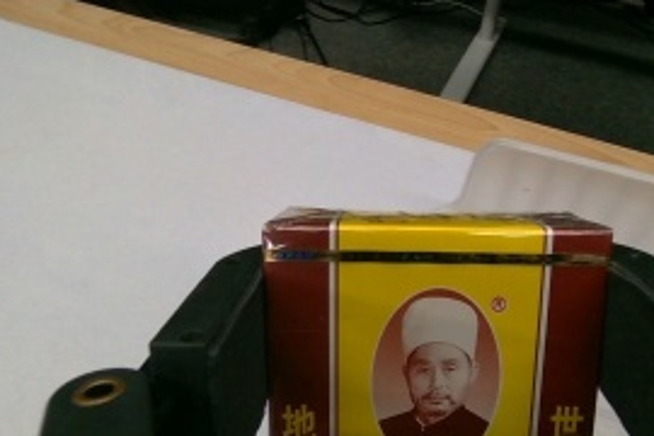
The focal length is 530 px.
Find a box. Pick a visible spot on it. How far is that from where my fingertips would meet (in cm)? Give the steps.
Where the fingertips would meet: pixel (428, 272), depth ~ 11.2 cm
Box: pixel (434, 311), depth ~ 8.8 cm
Forward = object depth - fingertip depth = 8.8 - 11.2 = -2.4 cm
Right of the fingertips ~ -0.1 cm
Down from the fingertips ~ 0.5 cm
Distance = sqrt(forward**2 + right**2 + down**2) = sqrt((-2.4)**2 + (-0.1)**2 + 0.5**2) = 2.5 cm
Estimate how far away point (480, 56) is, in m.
1.55
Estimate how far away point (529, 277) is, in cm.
8.7
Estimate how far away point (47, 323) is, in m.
0.25
